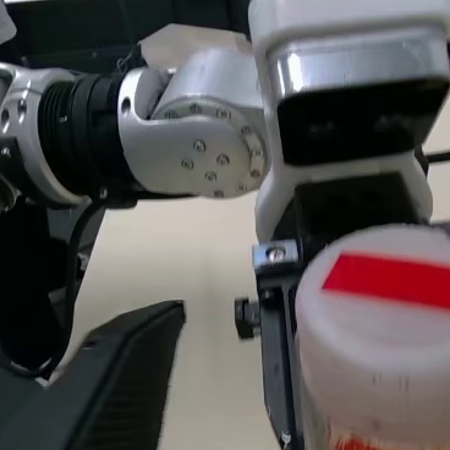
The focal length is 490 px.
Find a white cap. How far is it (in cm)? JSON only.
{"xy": [406, 306], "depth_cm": 8.8}
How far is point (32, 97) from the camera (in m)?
0.218
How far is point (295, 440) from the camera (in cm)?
11.6
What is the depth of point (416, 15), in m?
0.100
